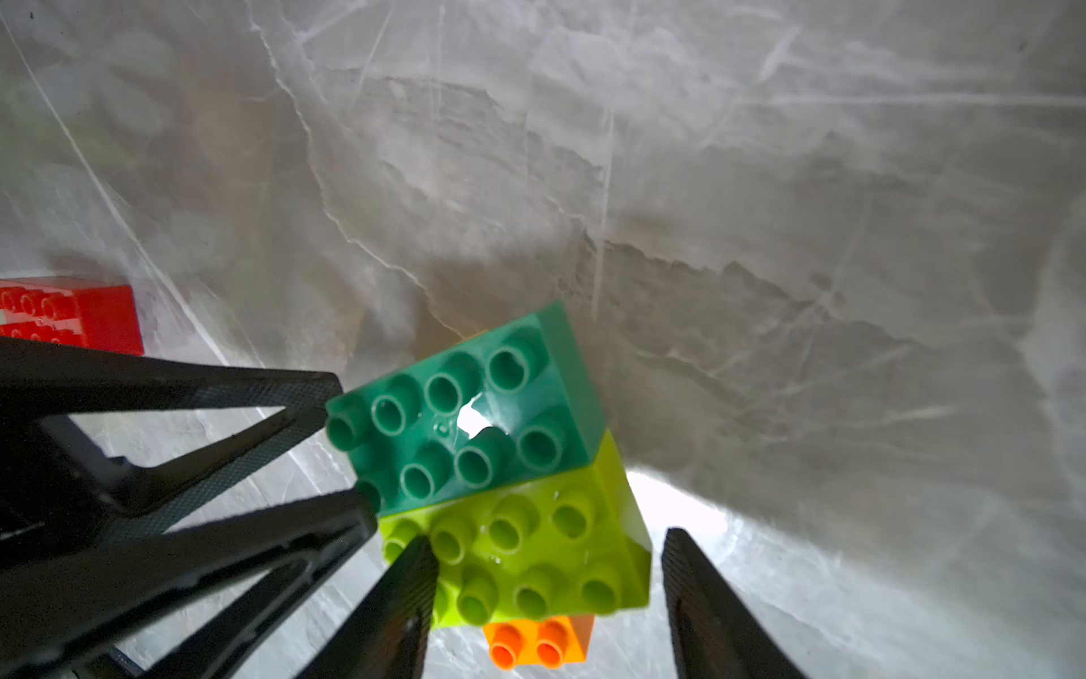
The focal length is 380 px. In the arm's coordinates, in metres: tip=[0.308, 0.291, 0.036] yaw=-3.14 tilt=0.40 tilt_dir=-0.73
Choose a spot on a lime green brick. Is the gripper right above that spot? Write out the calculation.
Lime green brick: pixel (530, 547)
Going straight down, the gripper lands at: (542, 555)
Offset right in the picture ≈ 0.000 m
Offset up in the picture ≈ 0.008 m
Picture right, in the arm's axes = (cos(yaw), sin(yaw)) = (cos(-3.14), sin(-3.14)) = (-1.000, -0.002)
Picture up, in the arm's axes = (-sin(yaw), cos(yaw)) = (0.002, -1.000)
Move = offset right · picture right + offset up · picture up = 0.000 · (-1.000, -0.002) + 0.008 · (0.002, -1.000) = (0.000, -0.008) m
Target = tip + move = (0.308, 0.291) + (0.000, -0.008) = (0.308, 0.283) m
Distance to move = √(0.000² + (-0.008)²) = 0.008 m
Lined up (within 0.02 m)? 0.008 < 0.02, so yes
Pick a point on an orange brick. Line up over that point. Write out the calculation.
Orange brick: pixel (541, 640)
Going straight down, the gripper lands at: (542, 555)
Offset right in the picture ≈ 0.000 m
Offset up in the picture ≈ -0.025 m
Picture right, in the arm's axes = (cos(yaw), sin(yaw)) = (cos(-3.14), sin(-3.14)) = (-1.000, -0.002)
Picture up, in the arm's axes = (-sin(yaw), cos(yaw)) = (0.002, -1.000)
Move = offset right · picture right + offset up · picture up = 0.000 · (-1.000, -0.002) + (-0.025) · (0.002, -1.000) = (0.000, 0.025) m
Target = tip + move = (0.308, 0.291) + (0.000, 0.025) = (0.308, 0.316) m
Distance to move = √(0.000² + 0.025²) = 0.025 m
Lined up already (within 0.02 m)? 0.025 ≥ 0.02, so no
